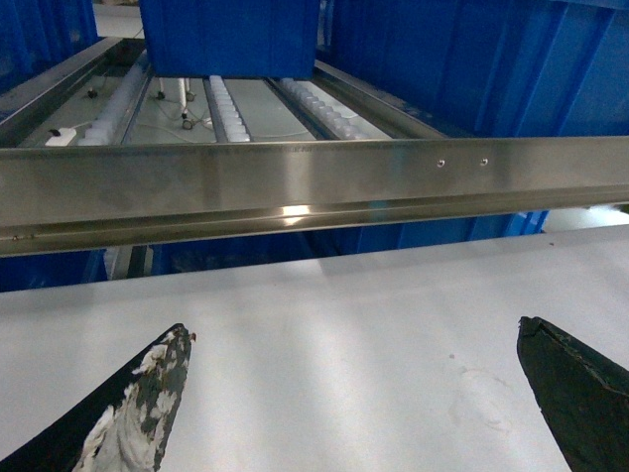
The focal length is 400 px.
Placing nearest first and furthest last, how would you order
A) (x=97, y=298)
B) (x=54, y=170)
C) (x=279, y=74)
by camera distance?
1. (x=54, y=170)
2. (x=97, y=298)
3. (x=279, y=74)

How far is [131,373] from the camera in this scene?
3.06 inches

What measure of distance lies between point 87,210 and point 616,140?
1.946ft

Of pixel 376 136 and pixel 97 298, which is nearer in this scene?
pixel 97 298

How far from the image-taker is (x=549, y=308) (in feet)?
1.622

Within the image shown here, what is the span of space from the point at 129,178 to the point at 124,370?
305 mm

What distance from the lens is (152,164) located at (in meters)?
0.346

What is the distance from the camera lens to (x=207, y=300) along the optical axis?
44.4cm

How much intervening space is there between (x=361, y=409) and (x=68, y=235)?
0.314m

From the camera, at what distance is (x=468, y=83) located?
0.494m

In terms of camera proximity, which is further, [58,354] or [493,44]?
[493,44]

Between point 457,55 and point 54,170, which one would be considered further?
point 457,55

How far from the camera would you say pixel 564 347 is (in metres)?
0.085

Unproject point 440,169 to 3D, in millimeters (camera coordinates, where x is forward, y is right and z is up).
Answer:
(435, 137, 73)

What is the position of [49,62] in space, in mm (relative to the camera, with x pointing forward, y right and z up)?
(645, -419, 274)

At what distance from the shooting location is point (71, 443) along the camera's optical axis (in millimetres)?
63

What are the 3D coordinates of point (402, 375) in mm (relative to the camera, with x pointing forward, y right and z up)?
(395, 88, -140)

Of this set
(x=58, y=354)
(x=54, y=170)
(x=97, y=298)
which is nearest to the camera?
(x=54, y=170)

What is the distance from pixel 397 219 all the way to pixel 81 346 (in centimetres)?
34.8

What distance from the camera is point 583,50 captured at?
0.433m

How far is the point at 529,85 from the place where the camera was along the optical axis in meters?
0.441

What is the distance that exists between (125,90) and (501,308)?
634 mm

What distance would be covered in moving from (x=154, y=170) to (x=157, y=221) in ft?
0.200
